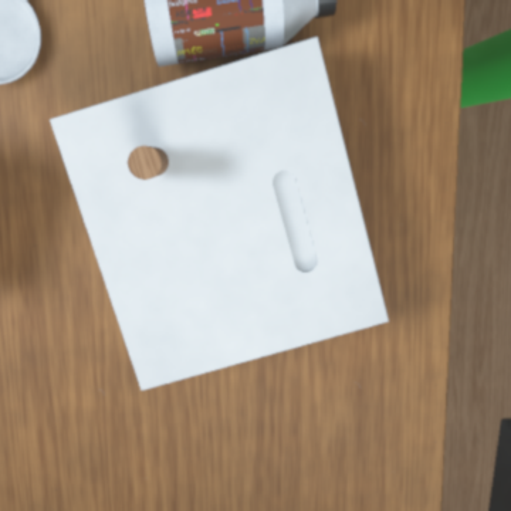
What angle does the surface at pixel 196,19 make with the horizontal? approximately 17°
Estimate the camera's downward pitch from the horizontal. approximately 79°
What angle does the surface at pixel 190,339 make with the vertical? approximately 90°
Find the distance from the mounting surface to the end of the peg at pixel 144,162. approximately 2 inches
